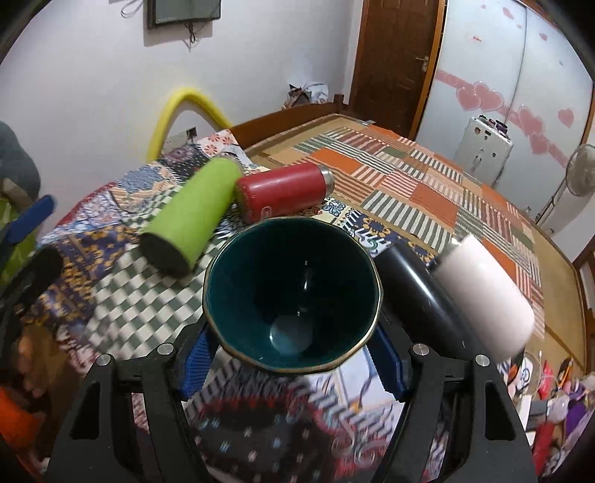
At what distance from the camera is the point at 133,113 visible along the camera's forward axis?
795mm

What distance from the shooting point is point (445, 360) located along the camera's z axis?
0.205 ft

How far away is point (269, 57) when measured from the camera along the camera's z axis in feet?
4.07

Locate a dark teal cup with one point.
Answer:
(291, 292)

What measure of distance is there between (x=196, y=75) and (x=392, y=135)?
114.8 cm

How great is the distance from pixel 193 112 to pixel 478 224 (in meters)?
1.51

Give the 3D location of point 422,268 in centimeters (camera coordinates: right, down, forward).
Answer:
(11.5, 1.9, 17.8)

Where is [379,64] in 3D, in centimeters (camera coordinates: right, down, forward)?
(98.3, -202.9, 182.4)

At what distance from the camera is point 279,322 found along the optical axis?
136 mm

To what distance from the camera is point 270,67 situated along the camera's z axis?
1321 mm

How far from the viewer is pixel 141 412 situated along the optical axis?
0.422 feet

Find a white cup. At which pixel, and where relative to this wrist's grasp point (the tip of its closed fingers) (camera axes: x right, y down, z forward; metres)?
(484, 292), offset (0.175, 0.006, 0.022)

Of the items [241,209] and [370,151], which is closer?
[241,209]

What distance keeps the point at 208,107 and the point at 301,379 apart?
1.42 metres

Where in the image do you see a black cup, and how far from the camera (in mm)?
(420, 292), 163 mm

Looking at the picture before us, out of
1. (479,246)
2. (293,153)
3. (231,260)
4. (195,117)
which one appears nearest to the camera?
(231,260)

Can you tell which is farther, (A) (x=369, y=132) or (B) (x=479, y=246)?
(A) (x=369, y=132)

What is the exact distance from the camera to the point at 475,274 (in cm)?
16.1

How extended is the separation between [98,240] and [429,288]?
14.85 inches

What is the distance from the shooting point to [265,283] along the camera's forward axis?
5.03 inches
